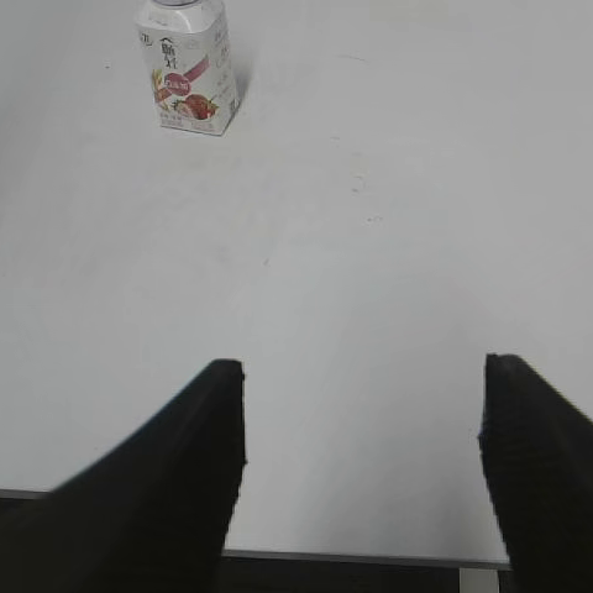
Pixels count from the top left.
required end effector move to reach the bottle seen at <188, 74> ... Left by 0.13 m; up by 0.02 m; forward by 0.38 m
